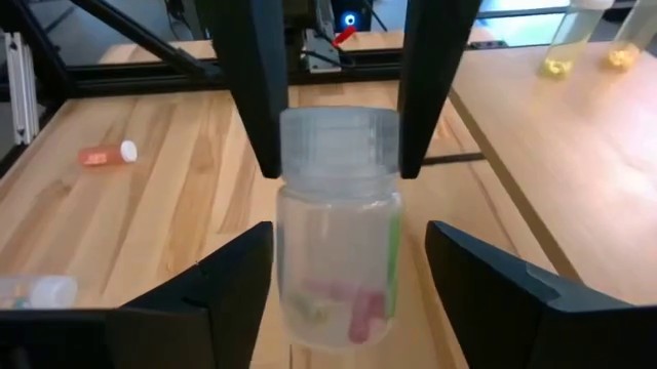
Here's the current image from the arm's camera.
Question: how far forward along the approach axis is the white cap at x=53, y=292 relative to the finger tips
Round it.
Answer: The white cap at x=53, y=292: 14 centimetres.

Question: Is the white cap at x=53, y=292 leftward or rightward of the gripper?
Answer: I'm going with left.

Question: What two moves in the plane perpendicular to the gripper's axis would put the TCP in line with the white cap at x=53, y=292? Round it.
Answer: Move 25 centimetres left and 13 centimetres down.

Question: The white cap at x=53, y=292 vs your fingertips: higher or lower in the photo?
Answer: The white cap at x=53, y=292 is lower in the photo.

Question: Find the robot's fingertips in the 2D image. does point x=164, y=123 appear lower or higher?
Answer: In the 2D image, point x=164, y=123 appears higher than the robot's fingertips.

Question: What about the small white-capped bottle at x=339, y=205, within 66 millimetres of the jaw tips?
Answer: Yes.

